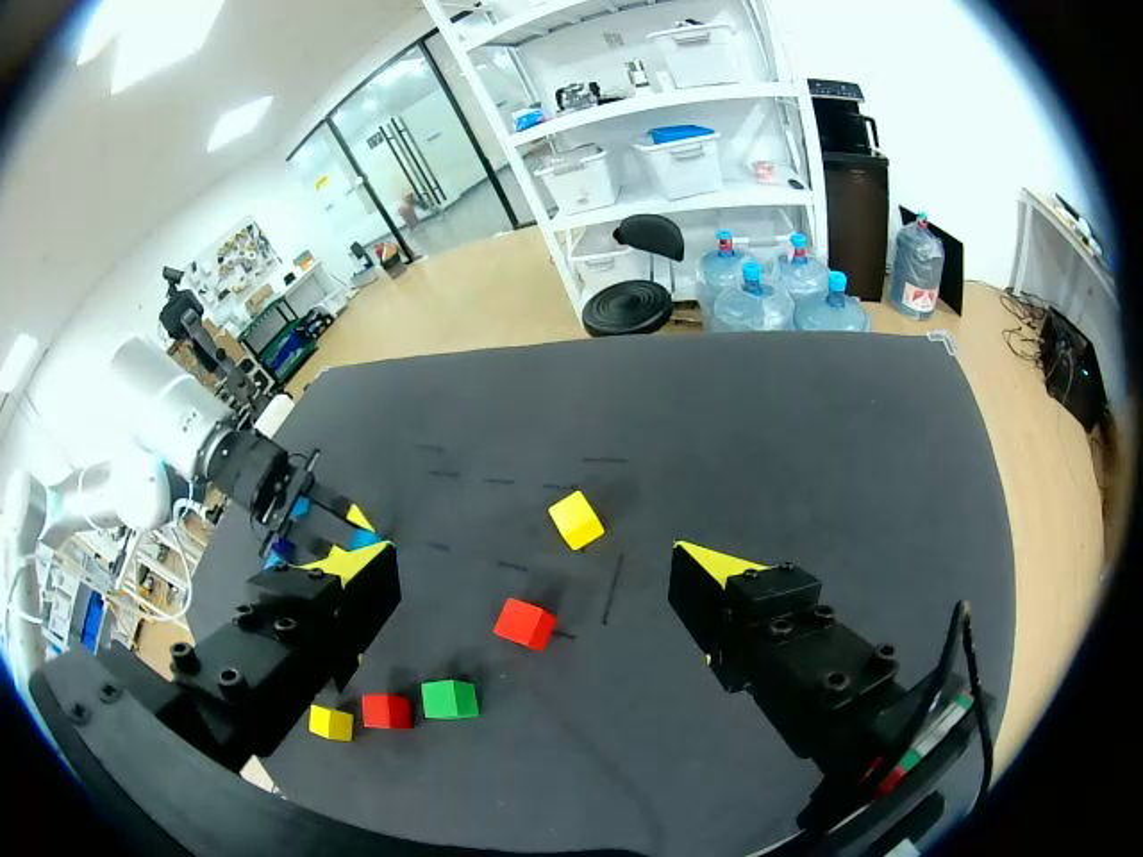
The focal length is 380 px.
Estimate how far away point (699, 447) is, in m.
0.312
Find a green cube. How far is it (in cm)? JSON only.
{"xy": [450, 700], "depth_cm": 20.7}
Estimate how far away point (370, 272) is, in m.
4.497
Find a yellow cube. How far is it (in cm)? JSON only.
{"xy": [577, 522], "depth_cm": 27.8}
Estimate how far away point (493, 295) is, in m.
2.519
